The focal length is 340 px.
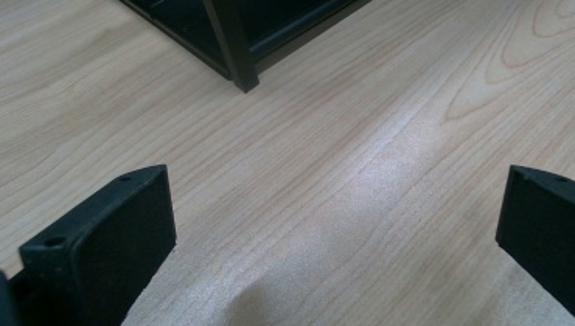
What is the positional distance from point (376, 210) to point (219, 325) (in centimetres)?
9.7

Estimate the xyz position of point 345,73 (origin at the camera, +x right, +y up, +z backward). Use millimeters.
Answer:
(44, 68, -254)

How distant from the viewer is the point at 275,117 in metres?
0.238

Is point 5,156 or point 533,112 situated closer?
point 533,112

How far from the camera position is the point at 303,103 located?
0.242 metres

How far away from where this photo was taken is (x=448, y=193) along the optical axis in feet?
0.593

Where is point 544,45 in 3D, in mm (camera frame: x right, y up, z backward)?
(189, 86, -238)

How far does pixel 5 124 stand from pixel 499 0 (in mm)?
427

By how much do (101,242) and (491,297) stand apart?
157mm

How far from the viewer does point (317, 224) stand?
0.183m

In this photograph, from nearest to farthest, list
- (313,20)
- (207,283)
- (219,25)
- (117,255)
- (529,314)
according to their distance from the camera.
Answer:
(117,255), (529,314), (207,283), (219,25), (313,20)

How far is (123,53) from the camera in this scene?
0.319 metres

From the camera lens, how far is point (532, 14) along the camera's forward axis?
26.2 centimetres

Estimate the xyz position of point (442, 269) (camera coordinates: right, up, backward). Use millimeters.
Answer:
(74, -51, -158)

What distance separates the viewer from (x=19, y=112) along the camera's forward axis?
0.289 m

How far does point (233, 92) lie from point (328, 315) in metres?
0.175

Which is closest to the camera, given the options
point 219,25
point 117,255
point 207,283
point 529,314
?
point 117,255

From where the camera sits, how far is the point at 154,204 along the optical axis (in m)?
0.087

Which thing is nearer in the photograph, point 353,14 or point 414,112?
point 414,112

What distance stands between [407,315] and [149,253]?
11.7 centimetres

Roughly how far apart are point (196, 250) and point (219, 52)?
0.157m

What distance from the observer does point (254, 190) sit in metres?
0.203

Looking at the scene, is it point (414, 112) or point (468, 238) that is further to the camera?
point (414, 112)
